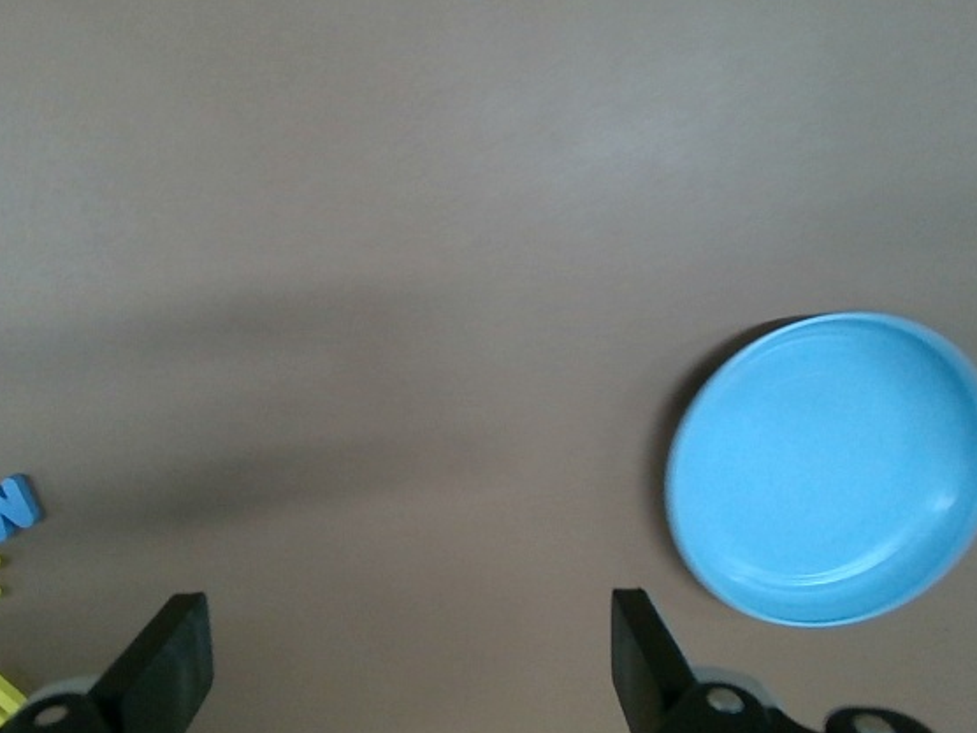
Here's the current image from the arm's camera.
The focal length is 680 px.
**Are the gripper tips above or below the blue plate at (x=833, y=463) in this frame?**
below

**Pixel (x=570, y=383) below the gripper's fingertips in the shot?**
no

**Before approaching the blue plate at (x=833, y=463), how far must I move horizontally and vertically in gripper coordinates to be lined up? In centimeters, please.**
24.7 centimeters right, then 3.9 centimeters down

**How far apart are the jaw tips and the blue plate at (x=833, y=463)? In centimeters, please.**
35.5 centimeters

